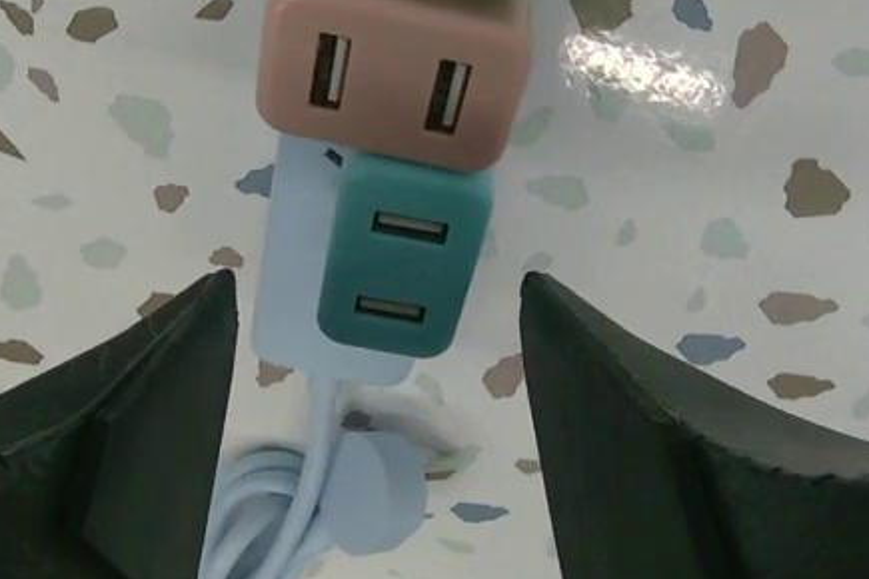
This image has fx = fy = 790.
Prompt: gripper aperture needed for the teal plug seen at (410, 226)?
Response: ~25 mm

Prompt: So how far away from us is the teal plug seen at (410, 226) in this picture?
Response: ~132 mm

